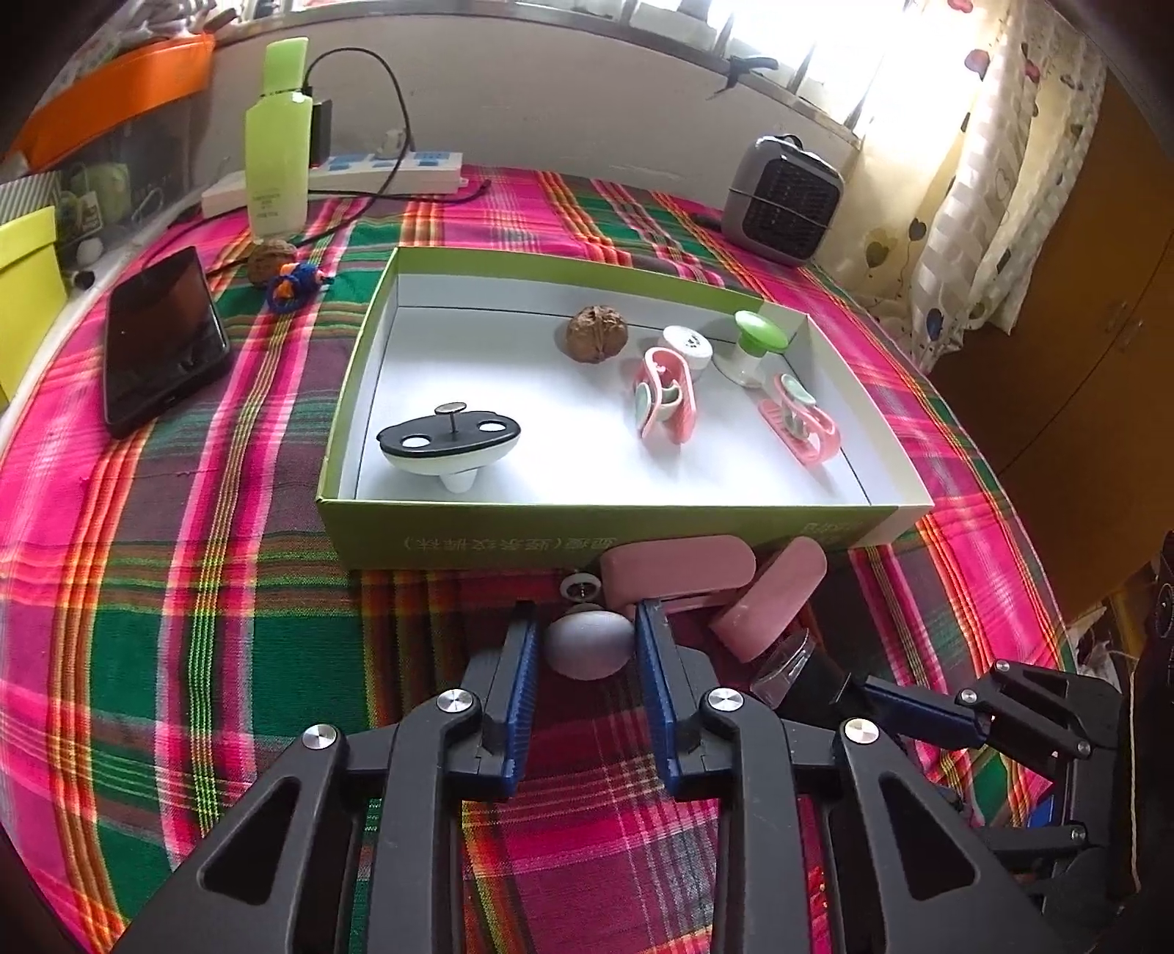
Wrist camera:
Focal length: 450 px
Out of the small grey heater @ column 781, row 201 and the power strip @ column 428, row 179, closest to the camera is the power strip.
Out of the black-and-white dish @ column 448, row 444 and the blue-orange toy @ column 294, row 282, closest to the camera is the black-and-white dish.
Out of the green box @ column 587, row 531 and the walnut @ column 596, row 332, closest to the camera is the green box.
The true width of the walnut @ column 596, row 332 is 2.9 cm.
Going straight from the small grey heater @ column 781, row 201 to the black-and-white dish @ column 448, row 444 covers 43.0 cm.
